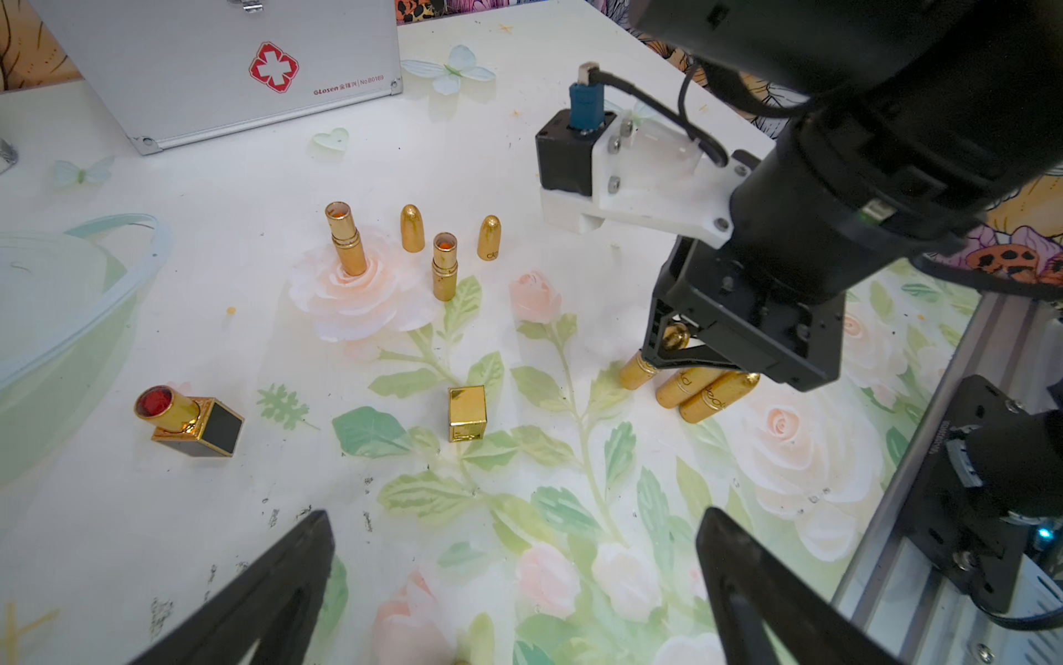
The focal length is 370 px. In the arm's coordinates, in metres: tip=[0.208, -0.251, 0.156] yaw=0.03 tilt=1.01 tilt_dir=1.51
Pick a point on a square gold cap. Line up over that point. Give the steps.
Square gold cap: at (468, 414)
Where the gripper would land: (481, 547)
Gap right in the picture: about -0.014 m
Gap up in the picture: about 0.067 m
Picture right, in the arm's axes = (cos(yaw), sin(yaw)) = (cos(0.03), sin(0.03)) = (1.000, 0.030)
Picture up, in the arm's axes = (-sin(yaw), cos(yaw)) = (-0.030, 1.000)
Move = gap right * picture right + gap up * picture up = -0.014 * (1.000, 0.030) + 0.067 * (-0.030, 1.000) = (-0.016, 0.067) m
Target = tip + move = (0.208, -0.251) + (-0.016, 0.067) = (0.192, -0.184) m
Distance to move = sqrt((-0.016)^2 + 0.067^2) = 0.069 m
Already lined up (within 0.02 m)? 0.069 >= 0.02, so no
